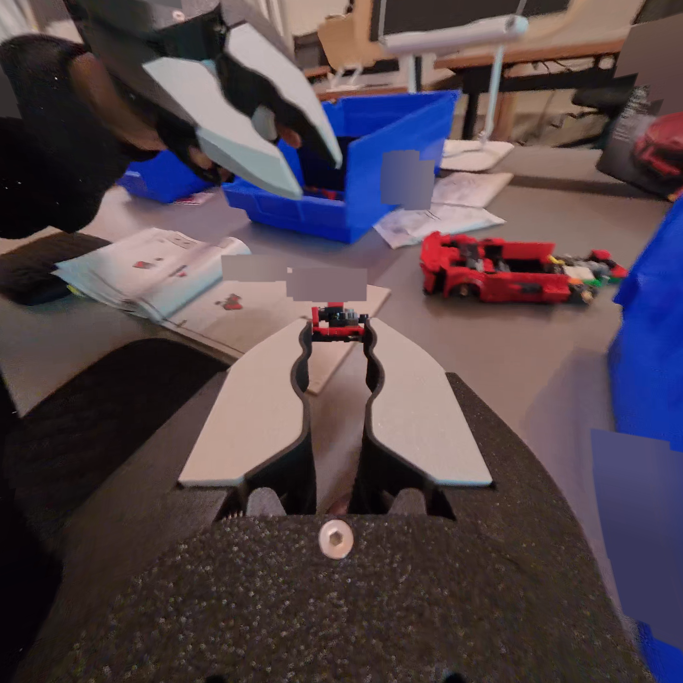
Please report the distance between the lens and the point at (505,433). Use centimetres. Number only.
7.3
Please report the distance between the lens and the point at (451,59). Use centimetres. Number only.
134.7
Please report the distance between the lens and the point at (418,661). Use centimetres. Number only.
3.8
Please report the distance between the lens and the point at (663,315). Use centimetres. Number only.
13.6
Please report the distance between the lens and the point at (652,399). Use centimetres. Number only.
13.4
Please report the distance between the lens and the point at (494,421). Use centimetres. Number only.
7.6
